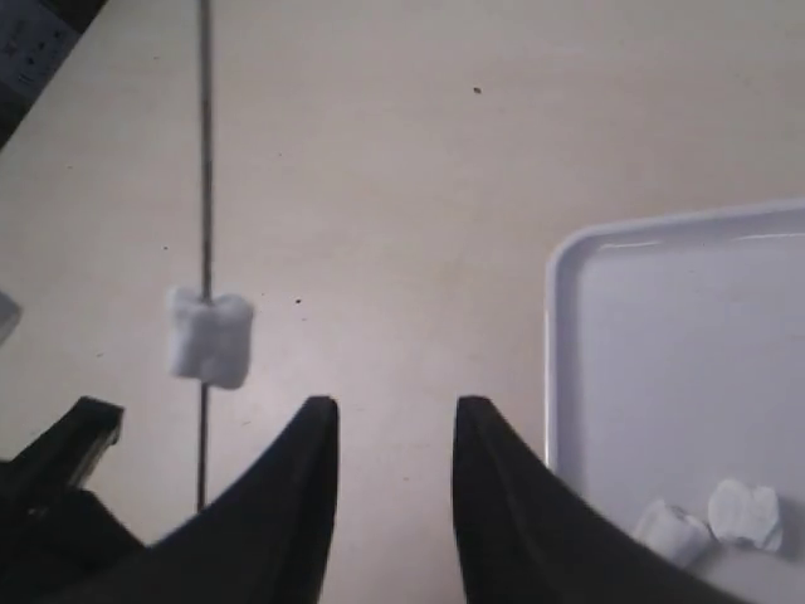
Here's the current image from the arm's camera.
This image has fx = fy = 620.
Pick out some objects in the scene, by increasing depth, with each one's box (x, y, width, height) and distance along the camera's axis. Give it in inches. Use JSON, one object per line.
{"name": "white marshmallow", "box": [708, 479, 74, 73], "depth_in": 10.8}
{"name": "white marshmallow", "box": [633, 500, 79, 68], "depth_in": 11.1}
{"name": "white tray", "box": [545, 201, 260, 403], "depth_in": 12.7}
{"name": "thin skewer", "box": [196, 0, 18, 511], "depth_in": 28.5}

